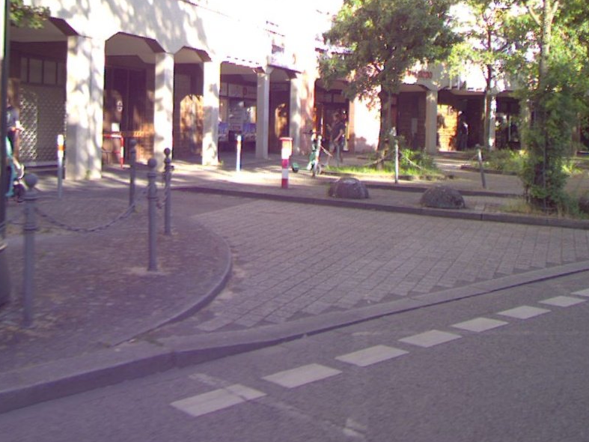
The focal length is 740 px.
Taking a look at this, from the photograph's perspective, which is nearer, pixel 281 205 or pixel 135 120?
pixel 281 205

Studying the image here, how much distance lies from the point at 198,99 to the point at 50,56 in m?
8.79

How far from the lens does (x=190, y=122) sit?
87.5 ft

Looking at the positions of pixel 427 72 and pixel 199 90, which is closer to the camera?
pixel 199 90

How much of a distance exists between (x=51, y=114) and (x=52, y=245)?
14.6 meters

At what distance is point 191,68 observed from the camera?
26.4 meters

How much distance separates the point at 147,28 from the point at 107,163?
4.24 metres

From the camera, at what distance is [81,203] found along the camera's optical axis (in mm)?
11290

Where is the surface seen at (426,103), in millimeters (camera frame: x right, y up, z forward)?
(7132, 6253, 41747)

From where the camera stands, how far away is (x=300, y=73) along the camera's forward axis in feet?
100

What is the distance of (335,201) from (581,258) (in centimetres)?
523

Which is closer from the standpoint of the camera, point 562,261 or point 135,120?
point 562,261

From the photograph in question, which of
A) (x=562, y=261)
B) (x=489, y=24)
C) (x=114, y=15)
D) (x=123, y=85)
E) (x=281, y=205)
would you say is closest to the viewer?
(x=562, y=261)

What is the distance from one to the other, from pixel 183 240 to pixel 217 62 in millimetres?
19397

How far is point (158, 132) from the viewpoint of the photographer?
19.9m

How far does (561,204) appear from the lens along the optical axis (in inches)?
532

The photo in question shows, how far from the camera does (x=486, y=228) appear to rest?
11.6 meters

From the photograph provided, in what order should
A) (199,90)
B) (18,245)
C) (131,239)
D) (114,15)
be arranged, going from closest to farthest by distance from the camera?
(18,245), (131,239), (114,15), (199,90)

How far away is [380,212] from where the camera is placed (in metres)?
12.8

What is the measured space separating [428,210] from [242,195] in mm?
3426

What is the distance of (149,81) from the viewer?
930 inches

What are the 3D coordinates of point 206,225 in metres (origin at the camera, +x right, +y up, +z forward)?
(-1.17, -0.05, 9.78)

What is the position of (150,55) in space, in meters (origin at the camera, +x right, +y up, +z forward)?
(-4.63, 5.06, 23.00)
